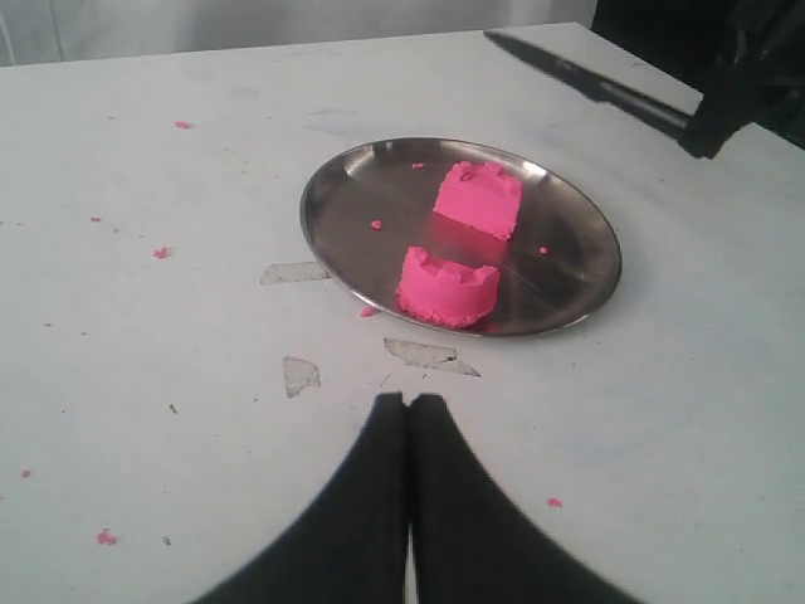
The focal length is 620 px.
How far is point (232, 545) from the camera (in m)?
0.297
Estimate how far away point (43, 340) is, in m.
0.365
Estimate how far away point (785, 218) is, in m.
0.612
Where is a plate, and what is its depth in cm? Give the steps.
Location: (557, 263)
Opposite edges: (301, 210), (621, 264)
Size in pixels = √((621 - 301)² + (264 - 210)²) = 325 px
Real size ≈ 25.5 cm
Depth = focal length · real size / size in pixels = 620 · 25.5 / 325 = 48.6 cm
